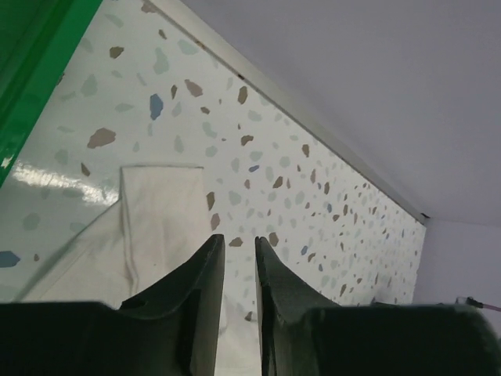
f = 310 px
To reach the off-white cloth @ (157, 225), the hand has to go left.
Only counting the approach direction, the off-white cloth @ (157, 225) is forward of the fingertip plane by 8 cm.
